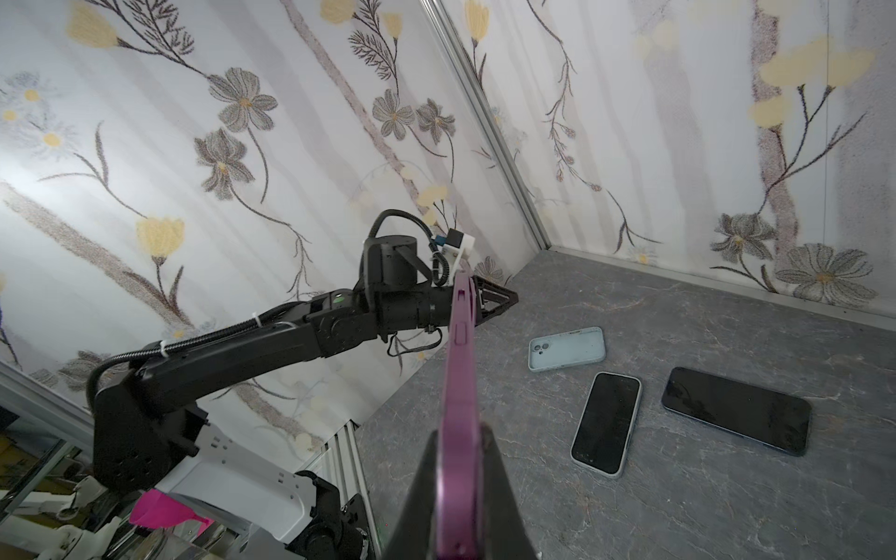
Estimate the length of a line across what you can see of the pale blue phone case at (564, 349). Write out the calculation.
Real size ~ 14.9 cm
Endpoints: (529, 355), (604, 343)
Apparent size = sqrt((604 - 529)**2 + (355 - 343)**2) = 76 px
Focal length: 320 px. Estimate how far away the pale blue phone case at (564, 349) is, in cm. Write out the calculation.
Distance from the camera = focal length * real size / apparent size = 320 * 14.9 / 76 = 62.7 cm
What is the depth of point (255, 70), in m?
0.610
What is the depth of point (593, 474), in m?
0.454
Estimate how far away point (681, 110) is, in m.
0.488
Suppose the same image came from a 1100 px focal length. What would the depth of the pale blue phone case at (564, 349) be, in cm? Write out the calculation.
Distance from the camera = focal length * real size / apparent size = 1100 * 14.9 / 76 = 215.7 cm
